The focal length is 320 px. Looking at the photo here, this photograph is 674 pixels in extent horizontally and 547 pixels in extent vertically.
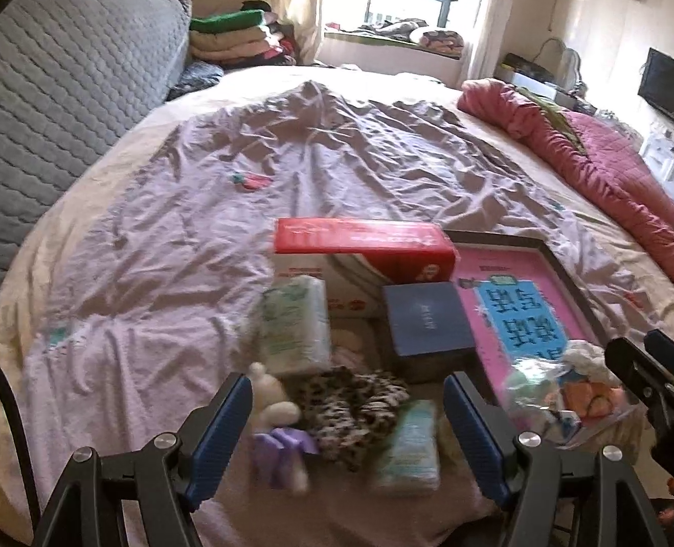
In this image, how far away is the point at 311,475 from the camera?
0.20m

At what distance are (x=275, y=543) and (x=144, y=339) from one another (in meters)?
0.21

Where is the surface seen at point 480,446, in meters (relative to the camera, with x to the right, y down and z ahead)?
(0.041, 0.049, 0.073)

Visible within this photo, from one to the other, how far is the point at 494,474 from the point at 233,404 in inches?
3.28

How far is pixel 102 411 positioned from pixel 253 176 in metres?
0.42

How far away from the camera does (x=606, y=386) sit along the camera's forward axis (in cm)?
23.8

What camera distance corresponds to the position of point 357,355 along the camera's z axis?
26.6cm

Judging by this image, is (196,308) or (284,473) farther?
(196,308)

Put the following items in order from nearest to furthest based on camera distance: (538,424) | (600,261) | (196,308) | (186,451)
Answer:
(186,451) → (538,424) → (196,308) → (600,261)

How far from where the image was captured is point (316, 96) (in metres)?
0.66

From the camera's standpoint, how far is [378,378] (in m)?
0.24

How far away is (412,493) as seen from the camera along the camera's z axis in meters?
0.19

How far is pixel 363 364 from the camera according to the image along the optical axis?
0.26 m

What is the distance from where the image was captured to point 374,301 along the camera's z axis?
30.0cm

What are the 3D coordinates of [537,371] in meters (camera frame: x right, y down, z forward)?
(0.173, 0.082, 0.222)

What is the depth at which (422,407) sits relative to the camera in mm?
224

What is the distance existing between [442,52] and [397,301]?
3.12 metres

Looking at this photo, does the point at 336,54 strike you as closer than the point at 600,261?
No

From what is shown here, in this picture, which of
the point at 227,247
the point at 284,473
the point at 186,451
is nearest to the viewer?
the point at 186,451

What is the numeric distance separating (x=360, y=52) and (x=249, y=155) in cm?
253.6

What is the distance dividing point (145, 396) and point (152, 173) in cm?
41.7

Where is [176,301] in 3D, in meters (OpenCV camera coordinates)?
(-0.171, 0.027, 0.304)

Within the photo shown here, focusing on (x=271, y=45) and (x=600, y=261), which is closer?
(x=600, y=261)
